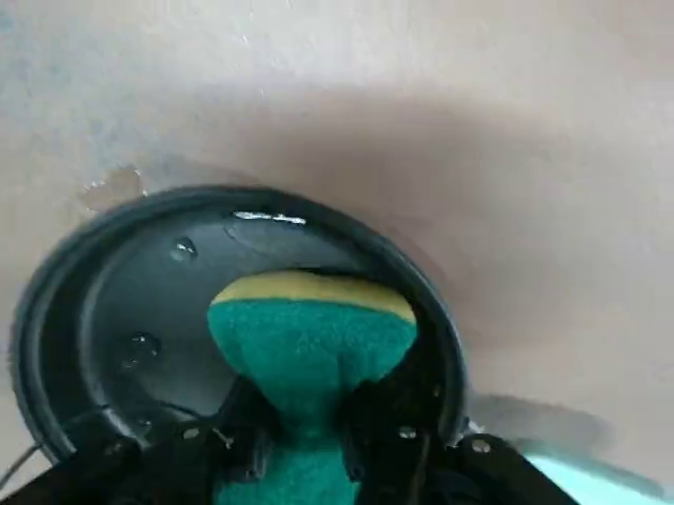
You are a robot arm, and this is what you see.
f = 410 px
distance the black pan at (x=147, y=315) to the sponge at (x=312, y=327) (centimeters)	8
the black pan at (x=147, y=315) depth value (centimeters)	16
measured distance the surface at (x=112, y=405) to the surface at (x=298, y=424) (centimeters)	10
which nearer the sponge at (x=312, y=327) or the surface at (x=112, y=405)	sponge at (x=312, y=327)
